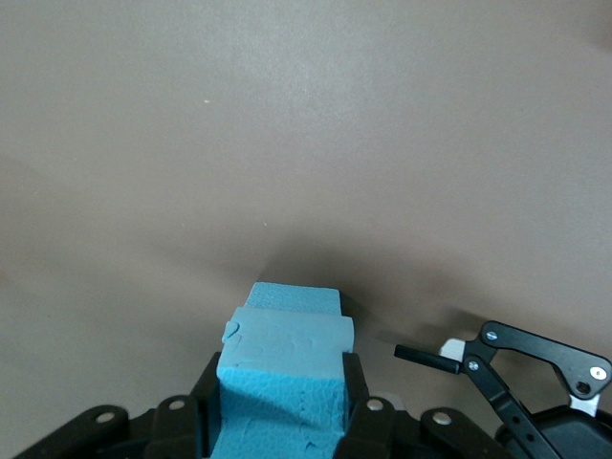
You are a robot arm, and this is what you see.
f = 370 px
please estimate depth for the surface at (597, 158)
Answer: 0.240 m
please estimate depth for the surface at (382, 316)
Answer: 0.264 m
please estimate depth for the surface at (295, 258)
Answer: 0.256 m
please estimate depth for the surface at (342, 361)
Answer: 0.149 m
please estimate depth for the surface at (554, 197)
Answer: 0.245 m
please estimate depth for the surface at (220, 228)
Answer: 0.252 m
